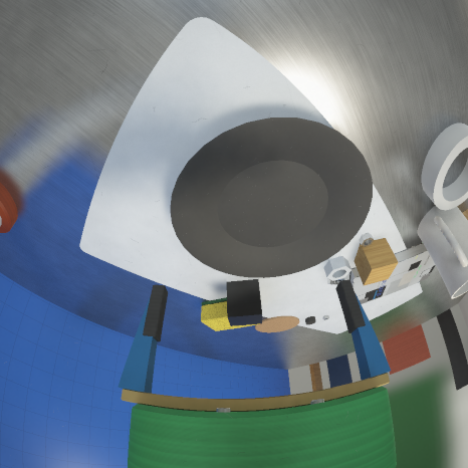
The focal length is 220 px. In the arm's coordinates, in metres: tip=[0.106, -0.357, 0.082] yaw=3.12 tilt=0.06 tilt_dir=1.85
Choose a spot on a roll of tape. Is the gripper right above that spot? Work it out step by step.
Roll of tape: at (443, 160)
Going straight down, the gripper lands at: (243, 187)
Error right in the picture: about 0.192 m
Error up in the picture: about 0.061 m
Picture right, in the arm's axes = (cos(yaw), sin(yaw)) = (cos(3.12), sin(3.12)) = (-1.000, 0.022)
Picture up, in the arm's axes = (-sin(yaw), cos(yaw)) = (-0.022, -1.000)
Move = error right * picture right + error up * picture up = 0.192 * (-1.000, 0.022) + 0.061 * (-0.022, -1.000) = (-0.193, -0.057) m
Goal = tip + move = (0.106, -0.357) + (-0.193, -0.057) = (-0.087, -0.414) m
Length of the move = sqrt((-0.193)^2 + (-0.057)^2) = 0.201 m
Lined up (within 0.02 m)? 0.201 >= 0.02, so no
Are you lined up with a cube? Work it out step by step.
Cube: at (375, 261)
Going straight down, the gripper lands at: (243, 187)
Error right in the picture: about 0.165 m
Error up in the picture: about -0.081 m
Picture right, in the arm's axes = (cos(yaw), sin(yaw)) = (cos(3.12), sin(3.12)) = (-1.000, 0.022)
Picture up, in the arm's axes = (-sin(yaw), cos(yaw)) = (-0.022, -1.000)
Move = error right * picture right + error up * picture up = 0.165 * (-1.000, 0.022) + (-0.081) * (-0.022, -1.000) = (-0.163, 0.085) m
Goal = tip + move = (0.106, -0.357) + (-0.163, 0.085) = (-0.057, -0.272) m
Length of the move = sqrt((-0.163)^2 + 0.085^2) = 0.184 m
Lined up (within 0.02 m)? 0.184 >= 0.02, so no
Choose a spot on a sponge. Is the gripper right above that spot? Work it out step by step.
Sponge: at (217, 314)
Going straight down, the gripper lands at: (243, 187)
Error right in the picture: about -0.032 m
Error up in the picture: about -0.213 m
Picture right, in the arm's axes = (cos(yaw), sin(yaw)) = (cos(3.12), sin(3.12)) = (-1.000, 0.022)
Picture up, in the arm's axes = (-sin(yaw), cos(yaw)) = (-0.022, -1.000)
Move = error right * picture right + error up * picture up = -0.032 * (-1.000, 0.022) + (-0.213) * (-0.022, -1.000) = (0.037, 0.212) m
Goal = tip + move = (0.106, -0.357) + (0.037, 0.212) = (0.143, -0.145) m
Length of the move = sqrt(0.037^2 + 0.212^2) = 0.215 m
Lined up (within 0.02 m)? 0.215 >= 0.02, so no
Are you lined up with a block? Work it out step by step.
Block: at (244, 302)
Going straight down, the gripper lands at: (243, 187)
Error right in the picture: about 0.006 m
Error up in the picture: about -0.157 m
Picture right, in the arm's axes = (cos(yaw), sin(yaw)) = (cos(3.12), sin(3.12)) = (-1.000, 0.022)
Picture up, in the arm's axes = (-sin(yaw), cos(yaw)) = (-0.022, -1.000)
Move = error right * picture right + error up * picture up = 0.006 * (-1.000, 0.022) + (-0.157) * (-0.022, -1.000) = (-0.003, 0.157) m
Goal = tip + move = (0.106, -0.357) + (-0.003, 0.157) = (0.103, -0.200) m
Length of the move = sqrt((-0.003)^2 + 0.157^2) = 0.157 m
Lined up (within 0.02 m)? 0.157 >= 0.02, so no
